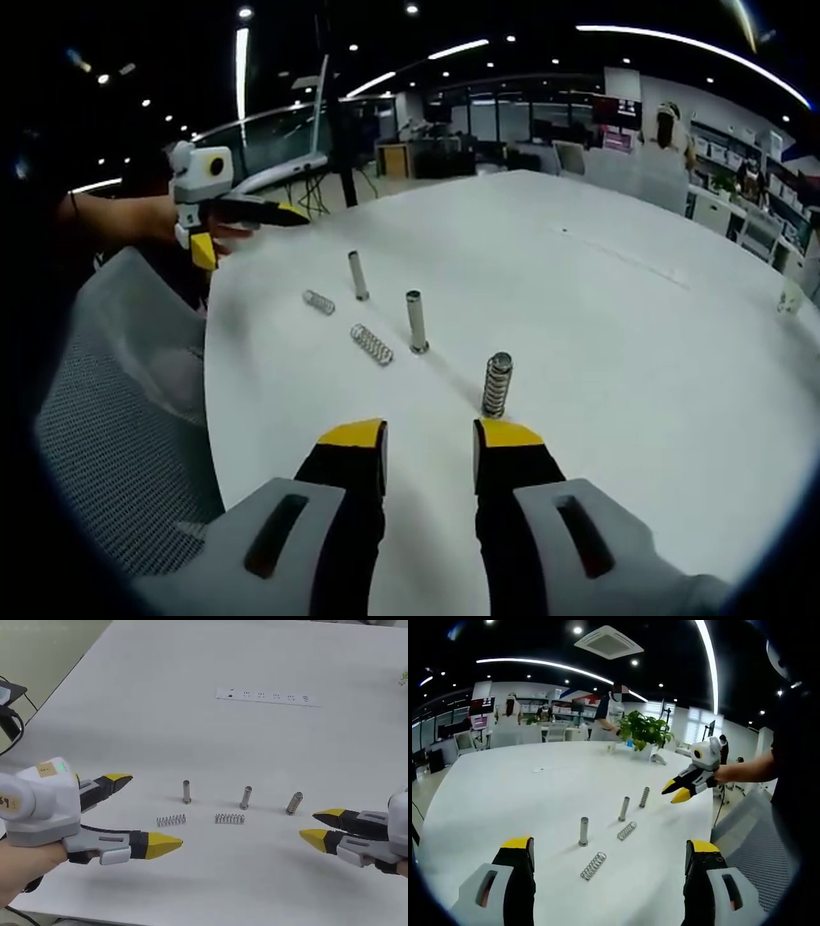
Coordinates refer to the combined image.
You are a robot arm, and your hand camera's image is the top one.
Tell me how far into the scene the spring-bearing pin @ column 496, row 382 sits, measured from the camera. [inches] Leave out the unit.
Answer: 6.1
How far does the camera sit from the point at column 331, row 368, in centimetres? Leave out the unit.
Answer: 23.2
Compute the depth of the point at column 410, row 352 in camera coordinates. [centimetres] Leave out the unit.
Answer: 24.0
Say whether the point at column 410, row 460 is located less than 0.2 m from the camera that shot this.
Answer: Yep.
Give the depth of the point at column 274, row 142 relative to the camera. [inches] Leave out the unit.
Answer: 164.5
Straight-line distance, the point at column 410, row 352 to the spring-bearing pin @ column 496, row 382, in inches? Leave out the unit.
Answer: 4.0
